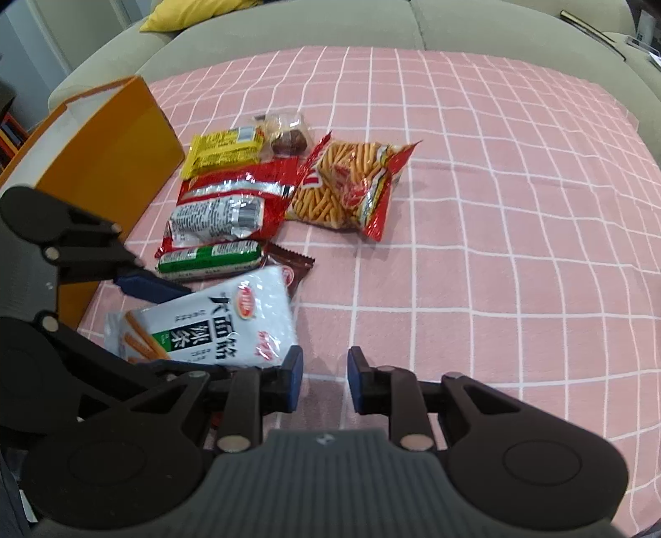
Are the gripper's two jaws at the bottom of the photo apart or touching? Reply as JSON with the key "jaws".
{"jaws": "apart"}
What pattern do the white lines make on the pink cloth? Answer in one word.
Grid
From the camera, how far is the stick-crisp bag at pixel column 347, row 186? A rough figure will do. Don't use digits.
twenty centimetres
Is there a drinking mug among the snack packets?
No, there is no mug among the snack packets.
40 centimetres: is the yellow packet at pixel column 225, row 151 farther than that from the camera?
no
Figure out the depth difference between the beige sofa at pixel column 288, row 23 and the closer green packet at pixel column 210, row 257
A rough figure will do. Don't use digits.
twenty-eight centimetres
Depth estimate for the pink checked cloth at pixel column 497, row 207, please. A rough figure will do. Don't use digits.
twenty-two centimetres
